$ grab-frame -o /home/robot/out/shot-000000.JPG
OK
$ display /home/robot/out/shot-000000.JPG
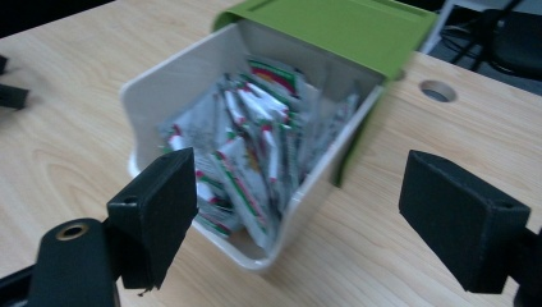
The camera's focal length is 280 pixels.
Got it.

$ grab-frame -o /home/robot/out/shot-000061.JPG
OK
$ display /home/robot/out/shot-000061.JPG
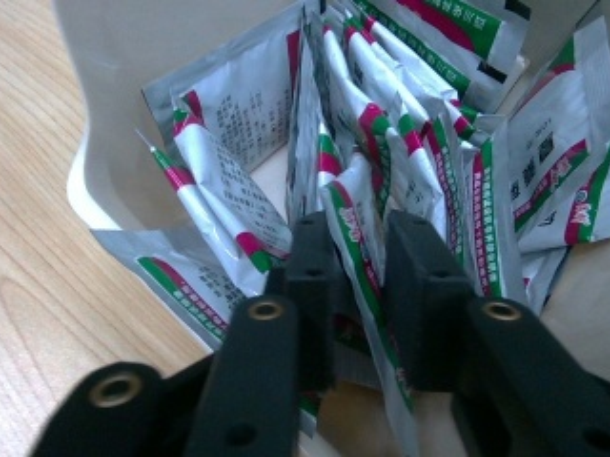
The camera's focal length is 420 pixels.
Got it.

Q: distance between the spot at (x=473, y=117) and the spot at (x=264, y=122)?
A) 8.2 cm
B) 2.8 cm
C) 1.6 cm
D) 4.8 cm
A
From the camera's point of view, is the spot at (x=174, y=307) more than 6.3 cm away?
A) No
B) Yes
B
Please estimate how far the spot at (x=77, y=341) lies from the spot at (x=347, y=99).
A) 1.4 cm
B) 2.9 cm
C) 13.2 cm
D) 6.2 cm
C
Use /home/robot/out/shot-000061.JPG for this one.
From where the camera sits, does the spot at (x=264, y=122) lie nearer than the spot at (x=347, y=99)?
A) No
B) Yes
A
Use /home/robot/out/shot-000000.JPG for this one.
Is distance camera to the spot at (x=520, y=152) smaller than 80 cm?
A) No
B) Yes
B
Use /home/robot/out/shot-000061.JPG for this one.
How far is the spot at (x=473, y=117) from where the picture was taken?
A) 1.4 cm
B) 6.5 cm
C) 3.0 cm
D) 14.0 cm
D
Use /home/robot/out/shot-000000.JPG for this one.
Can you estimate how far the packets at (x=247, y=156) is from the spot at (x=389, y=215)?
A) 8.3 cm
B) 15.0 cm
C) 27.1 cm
B
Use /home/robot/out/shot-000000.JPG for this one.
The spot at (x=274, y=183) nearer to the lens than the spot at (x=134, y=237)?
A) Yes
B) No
B
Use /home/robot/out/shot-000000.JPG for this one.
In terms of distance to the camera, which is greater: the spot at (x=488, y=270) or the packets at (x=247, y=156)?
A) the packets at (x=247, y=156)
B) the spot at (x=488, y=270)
A
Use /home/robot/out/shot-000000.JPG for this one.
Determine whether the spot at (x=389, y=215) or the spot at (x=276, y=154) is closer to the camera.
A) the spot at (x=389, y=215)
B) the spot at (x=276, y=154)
B
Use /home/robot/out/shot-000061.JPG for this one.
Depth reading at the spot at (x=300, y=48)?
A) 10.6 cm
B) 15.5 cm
B
